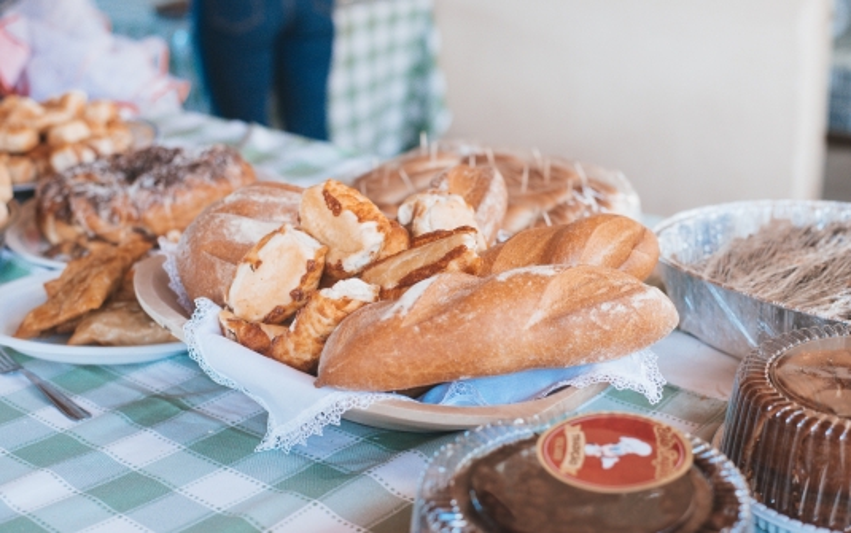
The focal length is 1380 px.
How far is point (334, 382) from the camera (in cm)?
103.9
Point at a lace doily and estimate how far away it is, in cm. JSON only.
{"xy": [328, 406], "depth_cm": 104.1}
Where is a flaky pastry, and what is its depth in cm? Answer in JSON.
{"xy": [304, 325], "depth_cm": 108.5}
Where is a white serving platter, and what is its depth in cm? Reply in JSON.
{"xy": [382, 409], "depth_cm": 103.7}
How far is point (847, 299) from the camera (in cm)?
116.8
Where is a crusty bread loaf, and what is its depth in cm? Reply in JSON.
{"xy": [495, 326], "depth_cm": 101.9}
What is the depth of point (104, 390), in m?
1.248
